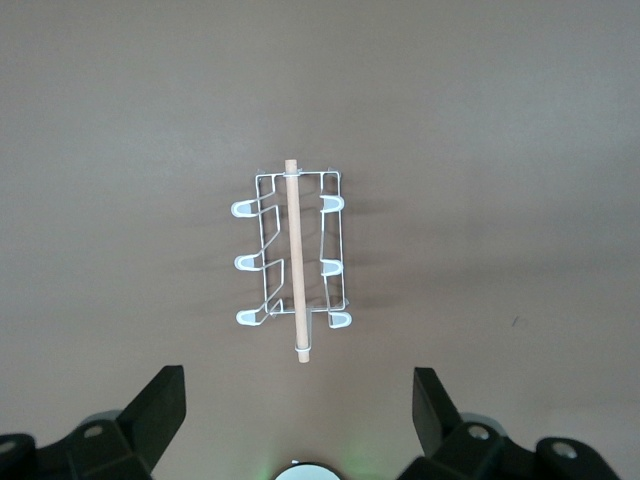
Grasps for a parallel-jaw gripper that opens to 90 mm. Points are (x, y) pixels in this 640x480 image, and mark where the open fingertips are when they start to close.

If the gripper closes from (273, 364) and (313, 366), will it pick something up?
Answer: No

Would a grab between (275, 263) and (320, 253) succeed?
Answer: Yes

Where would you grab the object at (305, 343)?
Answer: [[284, 261], [311, 260]]

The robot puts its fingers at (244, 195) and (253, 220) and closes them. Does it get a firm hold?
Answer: Yes

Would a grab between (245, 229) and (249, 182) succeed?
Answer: Yes

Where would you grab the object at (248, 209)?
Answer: [[247, 191], [248, 222]]

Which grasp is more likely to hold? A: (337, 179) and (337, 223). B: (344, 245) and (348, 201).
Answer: A

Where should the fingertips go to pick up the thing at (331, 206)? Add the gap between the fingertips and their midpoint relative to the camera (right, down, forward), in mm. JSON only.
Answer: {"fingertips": [[329, 185], [333, 217]], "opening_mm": 41, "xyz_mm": [11, -55, 498]}

